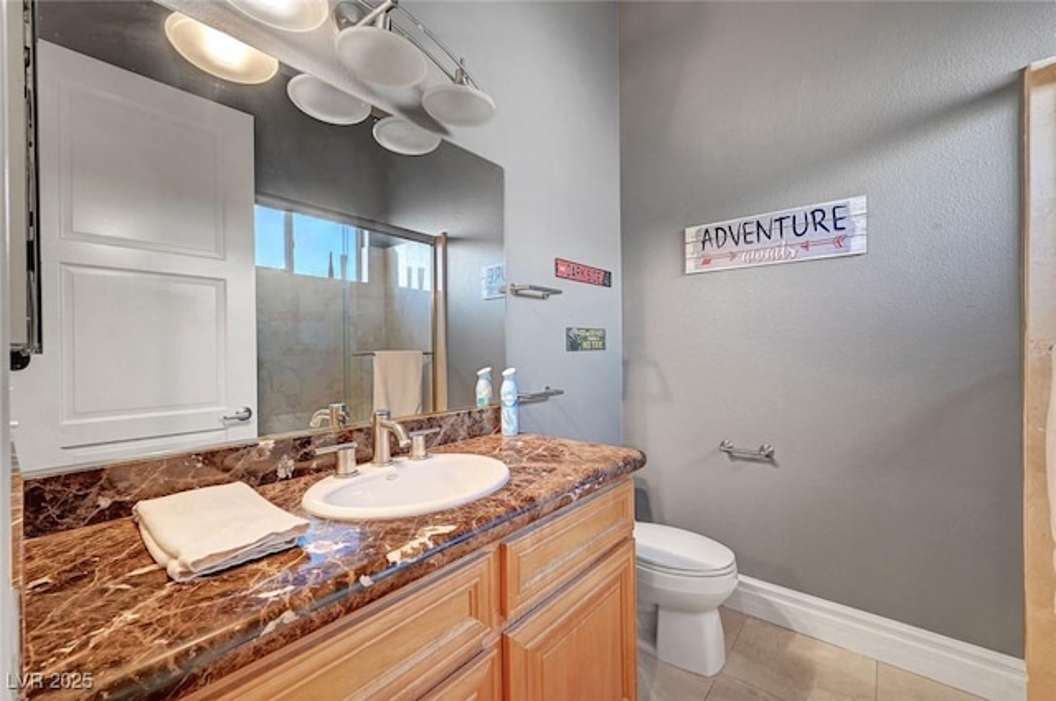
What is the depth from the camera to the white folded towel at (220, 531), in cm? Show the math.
Edge pixels: (153, 561), (304, 518)
True size across the line of sight ≈ 25.0 cm
Size in pixels = √((304 - 153)² + (561 - 518)²) = 157 px
Focal length ≈ 440 px
Distance = focal length × true size / size in pixels = 440 × 25.0 / 157 = 70.1 cm
